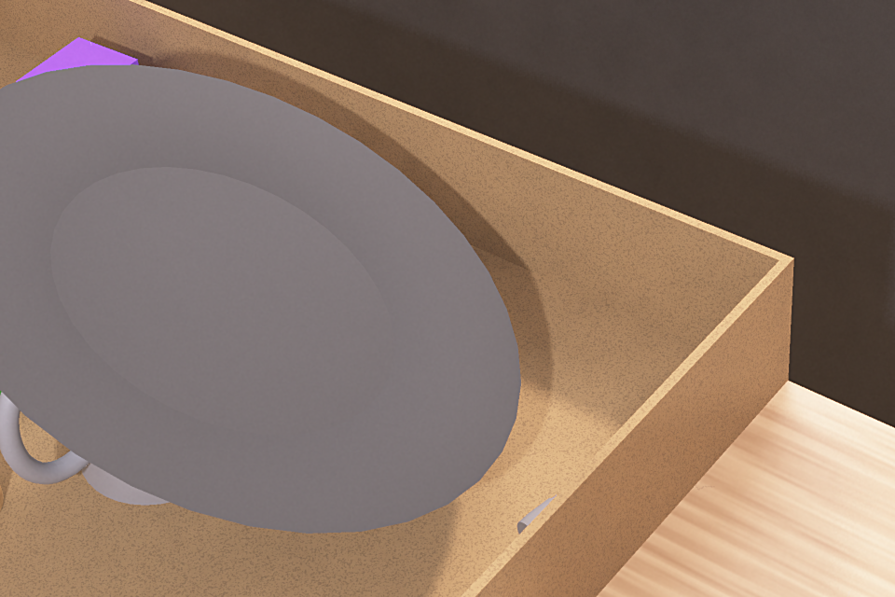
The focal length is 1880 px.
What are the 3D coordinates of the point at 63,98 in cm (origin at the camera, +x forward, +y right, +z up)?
(82.9, -16.9, 8.8)

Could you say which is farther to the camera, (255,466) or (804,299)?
(804,299)

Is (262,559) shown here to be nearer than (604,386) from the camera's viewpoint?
Yes

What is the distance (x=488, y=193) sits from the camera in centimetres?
93.5

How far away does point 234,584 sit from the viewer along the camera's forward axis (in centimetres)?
81.1

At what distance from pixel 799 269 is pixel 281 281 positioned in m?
0.588

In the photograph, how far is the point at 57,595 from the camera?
2.672ft

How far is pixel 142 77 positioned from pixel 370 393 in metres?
0.190

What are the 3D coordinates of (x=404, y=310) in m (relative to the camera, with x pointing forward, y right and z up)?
(0.840, -0.019, -0.005)

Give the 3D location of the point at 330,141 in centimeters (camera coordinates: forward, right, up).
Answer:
(89.2, -5.6, 7.5)

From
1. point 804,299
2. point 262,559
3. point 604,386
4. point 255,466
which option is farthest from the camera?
point 804,299

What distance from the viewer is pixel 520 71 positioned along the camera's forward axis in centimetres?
138.5

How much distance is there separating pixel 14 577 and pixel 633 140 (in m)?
0.660

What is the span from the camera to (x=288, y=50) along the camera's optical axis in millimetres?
1558

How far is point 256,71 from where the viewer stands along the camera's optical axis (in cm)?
100.2

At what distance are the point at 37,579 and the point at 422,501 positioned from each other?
19.0 cm

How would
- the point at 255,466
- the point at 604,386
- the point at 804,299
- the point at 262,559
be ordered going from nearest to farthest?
the point at 255,466 < the point at 262,559 < the point at 604,386 < the point at 804,299

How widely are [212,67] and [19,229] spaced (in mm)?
283

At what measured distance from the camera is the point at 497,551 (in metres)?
0.812

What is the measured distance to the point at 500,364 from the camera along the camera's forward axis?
83.0cm

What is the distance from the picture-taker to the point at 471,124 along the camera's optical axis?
1.458 metres

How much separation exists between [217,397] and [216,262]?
0.262 ft
